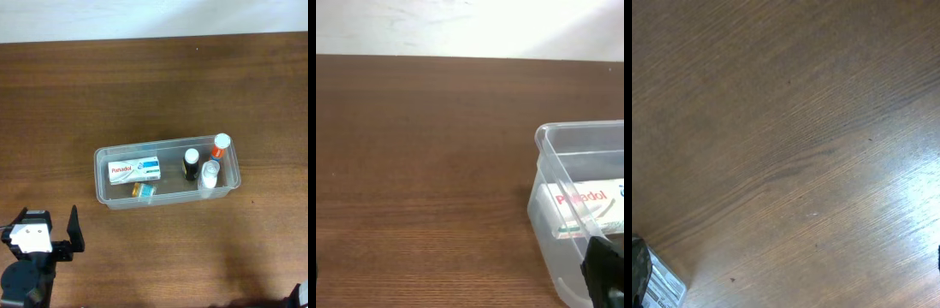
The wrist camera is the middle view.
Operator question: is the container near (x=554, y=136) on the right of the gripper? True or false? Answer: true
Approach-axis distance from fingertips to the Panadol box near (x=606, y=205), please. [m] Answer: 0.138
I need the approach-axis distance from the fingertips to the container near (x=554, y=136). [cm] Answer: 15.3
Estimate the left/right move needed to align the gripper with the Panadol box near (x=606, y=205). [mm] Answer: right: 142
